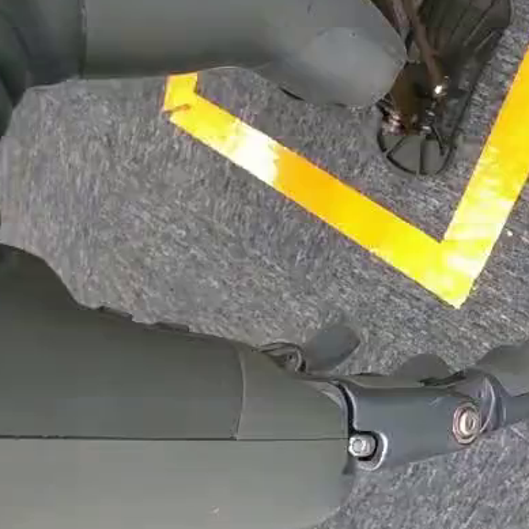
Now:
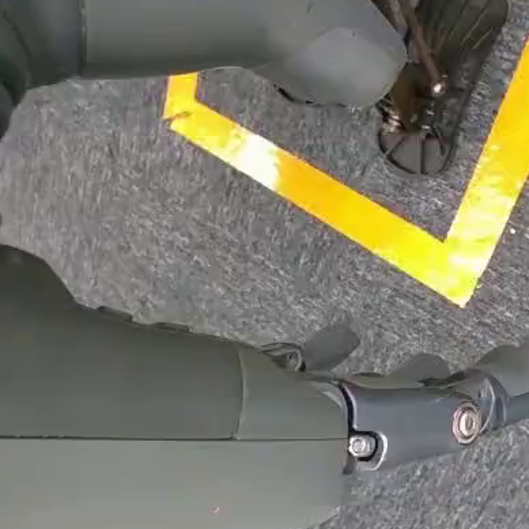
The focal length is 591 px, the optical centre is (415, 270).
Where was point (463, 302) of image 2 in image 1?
[458, 303]
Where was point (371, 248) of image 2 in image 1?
[368, 246]
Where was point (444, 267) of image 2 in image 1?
[440, 267]
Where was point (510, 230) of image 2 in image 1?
[507, 233]
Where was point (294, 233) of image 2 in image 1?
[291, 229]
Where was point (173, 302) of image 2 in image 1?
[168, 295]
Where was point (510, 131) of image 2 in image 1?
[510, 134]
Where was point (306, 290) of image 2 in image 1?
[302, 287]
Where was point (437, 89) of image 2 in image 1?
[438, 90]
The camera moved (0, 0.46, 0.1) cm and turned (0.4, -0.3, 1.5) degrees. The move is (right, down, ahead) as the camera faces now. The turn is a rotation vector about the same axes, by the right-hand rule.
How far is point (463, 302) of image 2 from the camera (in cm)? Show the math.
Same point in image 1: (458, 303)
Lens distortion: small
Without the rotation = (458, 303) rotated by (-0.4, 0.3, -1.5) degrees = (462, 306)
Parallax in y = 306 - 302 = 4 px, too small to triangulate
Depth ~ 67.9 cm
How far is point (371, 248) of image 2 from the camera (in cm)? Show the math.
Same point in image 1: (368, 246)
Lens distortion: small
Without the rotation = (368, 246) rotated by (-0.4, 0.3, -1.5) degrees = (371, 251)
Parallax in y = 251 - 248 = 3 px, too small to triangulate
Depth ~ 72.9 cm
